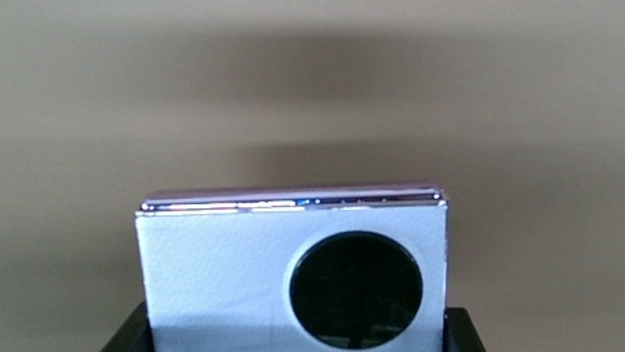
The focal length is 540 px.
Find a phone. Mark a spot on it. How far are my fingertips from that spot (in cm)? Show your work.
Where the fingertips would meet: at (303, 324), depth ≈ 16.4 cm
Phone: at (297, 298), depth ≈ 12.7 cm
Ahead = object depth − fingertip depth = 12.7 − 16.4 = -3.7 cm
Right of the fingertips ≈ 0.1 cm
Down from the fingertips ≈ -2.0 cm
Distance = √(ahead² + right² + down²) = √((-3.7)² + 0.1² + (-2.0)²) = 4.2 cm
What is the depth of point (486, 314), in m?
0.258
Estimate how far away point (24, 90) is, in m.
0.210
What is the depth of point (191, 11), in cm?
20.8
